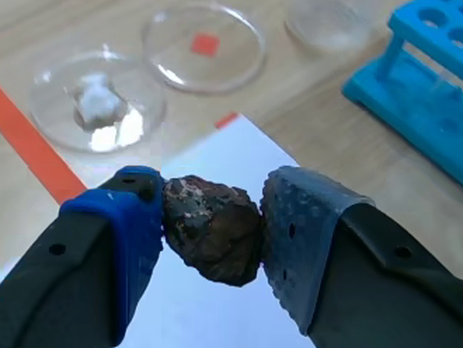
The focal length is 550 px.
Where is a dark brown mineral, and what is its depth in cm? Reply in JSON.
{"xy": [212, 221], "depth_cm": 14.0}
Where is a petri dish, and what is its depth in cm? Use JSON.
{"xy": [204, 48], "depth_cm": 41.8}
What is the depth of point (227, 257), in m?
0.143
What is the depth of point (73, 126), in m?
0.371
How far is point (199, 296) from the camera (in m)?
0.306
